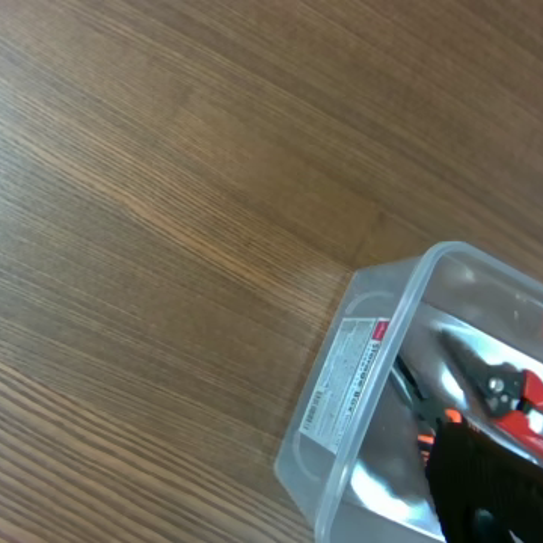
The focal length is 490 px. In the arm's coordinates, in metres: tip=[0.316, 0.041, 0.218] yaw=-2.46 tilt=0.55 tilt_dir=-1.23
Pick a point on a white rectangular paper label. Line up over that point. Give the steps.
White rectangular paper label: pixel (359, 334)
Where the gripper would land: (127, 342)
Offset right in the picture ≈ 0.138 m
Offset up in the picture ≈ 0.009 m
Picture right, in the arm's axes = (cos(yaw), sin(yaw)) = (cos(-2.46), sin(-2.46)) = (-0.777, -0.630)
Picture up, in the arm's axes = (-sin(yaw), cos(yaw)) = (0.630, -0.777)
Move = offset right × picture right + offset up × picture up = 0.138 × (-0.777, -0.630) + 0.009 × (0.630, -0.777) = (-0.102, -0.094) m
New position = tip + move = (0.316, 0.041) + (-0.102, -0.094) = (0.214, -0.053) m
Distance to move = √((-0.102)² + (-0.094)²) = 0.139 m
Lined up before the move (within 0.02 m)? 0.139 ≥ 0.02, so no
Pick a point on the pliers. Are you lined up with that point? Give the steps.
Pliers: pixel (510, 389)
Where the gripper would land: (127, 342)
Offset right in the picture ≈ 0.290 m
Offset up in the picture ≈ -0.037 m
Picture right, in the arm's axes = (cos(yaw), sin(yaw)) = (cos(-2.46), sin(-2.46)) = (-0.777, -0.630)
Picture up, in the arm's axes = (-sin(yaw), cos(yaw)) = (0.630, -0.777)
Move = offset right × picture right + offset up × picture up = 0.290 × (-0.777, -0.630) + (-0.037) × (0.630, -0.777) = (-0.249, -0.154) m
New position = tip + move = (0.316, 0.041) + (-0.249, -0.154) = (0.067, -0.113) m
Distance to move = √((-0.249)² + (-0.154)²) = 0.293 m
Lined up (within 0.02 m)? 0.293 ≥ 0.02, so no
